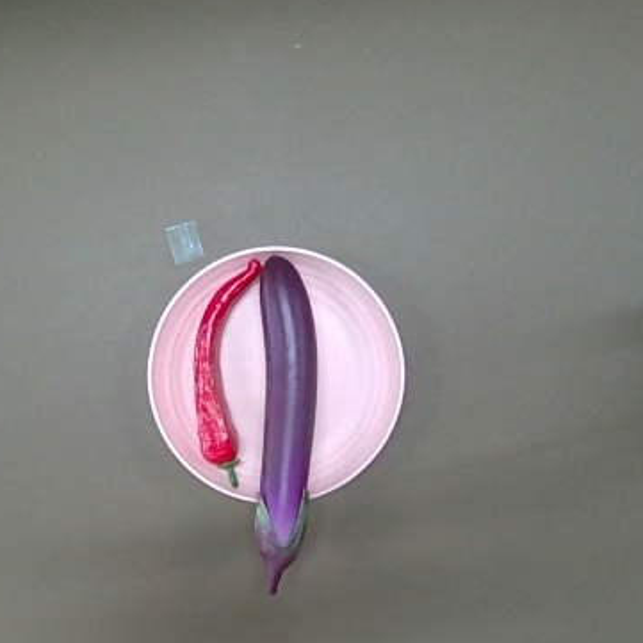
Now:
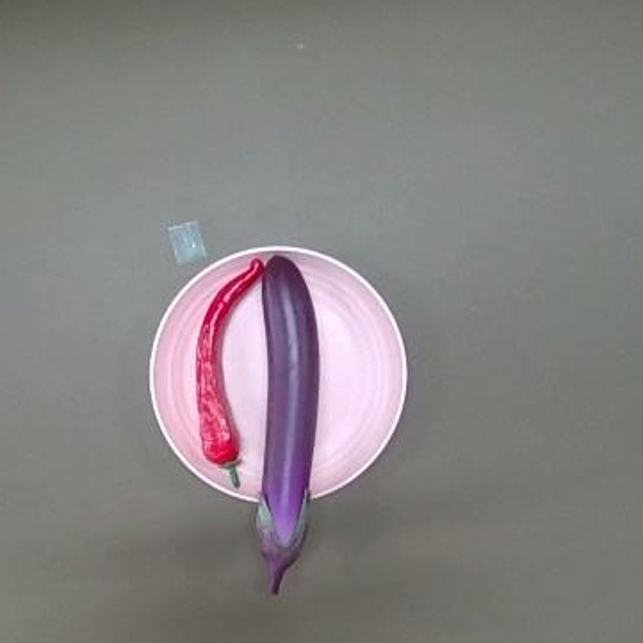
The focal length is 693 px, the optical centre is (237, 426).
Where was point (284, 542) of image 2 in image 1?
[282, 542]
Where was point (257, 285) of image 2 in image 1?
[254, 286]
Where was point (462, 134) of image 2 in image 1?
[459, 133]
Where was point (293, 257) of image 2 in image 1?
[290, 257]
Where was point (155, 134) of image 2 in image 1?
[153, 135]
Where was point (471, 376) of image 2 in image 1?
[469, 376]
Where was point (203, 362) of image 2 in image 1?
[201, 362]
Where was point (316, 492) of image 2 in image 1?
[314, 492]
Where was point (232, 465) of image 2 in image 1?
[230, 466]
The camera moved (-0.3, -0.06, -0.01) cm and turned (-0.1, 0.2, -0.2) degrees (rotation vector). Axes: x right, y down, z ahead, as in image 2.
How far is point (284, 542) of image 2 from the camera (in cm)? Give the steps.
In image 1: (282, 542)
Lens distortion: small
Corrected for the turn = (282, 542) rotated by (0.1, -0.2, 0.2) degrees = (279, 541)
Disparity in x = 279 − 284 = -5 px, too small to triangulate
Estimated depth ≈ 51.9 cm
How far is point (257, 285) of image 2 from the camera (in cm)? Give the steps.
In image 1: (254, 286)
Lens distortion: small
Corrected for the turn = (254, 286) rotated by (0.1, -0.2, 0.2) degrees = (252, 285)
Disparity in x = 252 − 257 = -5 px, too small to triangulate
Estimated depth ≈ 54.2 cm
